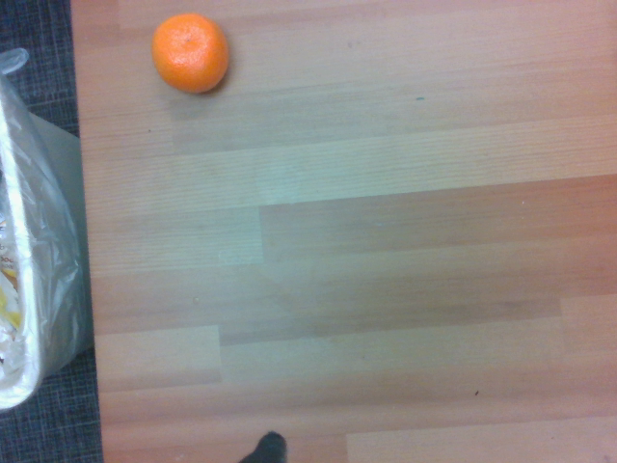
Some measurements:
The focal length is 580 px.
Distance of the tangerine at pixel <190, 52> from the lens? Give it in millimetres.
It's about 403 mm away.
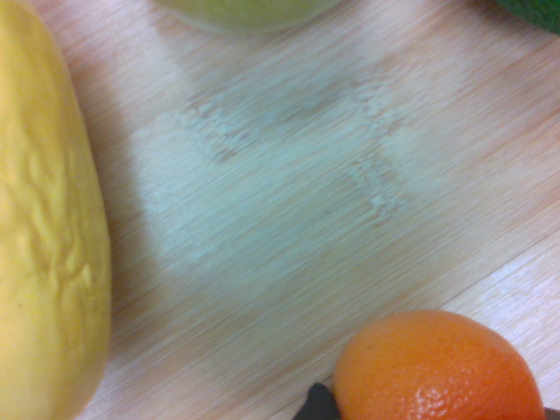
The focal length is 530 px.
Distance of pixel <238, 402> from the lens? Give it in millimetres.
It's about 123 mm away.
